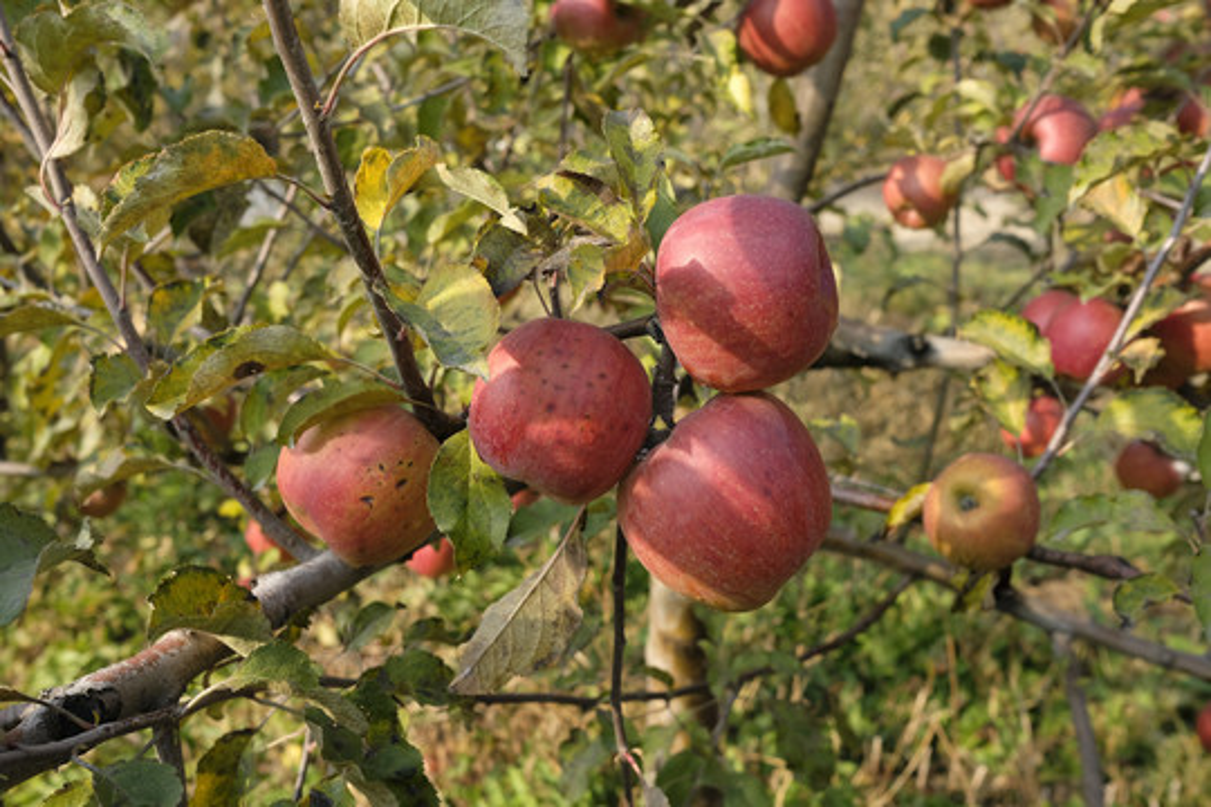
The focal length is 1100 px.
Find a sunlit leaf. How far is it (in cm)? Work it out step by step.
Location: (528, 624)
Opposite edges: (465, 693), (584, 543)
Apparent span = sqrt((584 - 465)**2 + (693 - 543)**2) = 191 px
Real span ~ 7.3 cm
Distance = focal length * real span / apparent span = 1100 * 7.3 / 191 = 42.0 cm
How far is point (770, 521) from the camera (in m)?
0.403
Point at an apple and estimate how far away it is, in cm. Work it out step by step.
Location: (729, 503)
Opposite edges: (667, 583), (794, 415)
Apparent span = sqrt((794 - 667)**2 + (583 - 415)**2) = 211 px
Real span ~ 7.7 cm
Distance = focal length * real span / apparent span = 1100 * 7.7 / 211 = 40.1 cm
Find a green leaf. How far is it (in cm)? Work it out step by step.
Location: (232, 364)
Opposite edges: (149, 400), (310, 337)
Apparent span = sqrt((310 - 149)**2 + (400 - 337)**2) = 173 px
Real span ~ 6.1 cm
Distance = focal length * real span / apparent span = 1100 * 6.1 / 173 = 38.8 cm
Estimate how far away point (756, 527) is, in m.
0.401
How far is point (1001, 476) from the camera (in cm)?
55.0
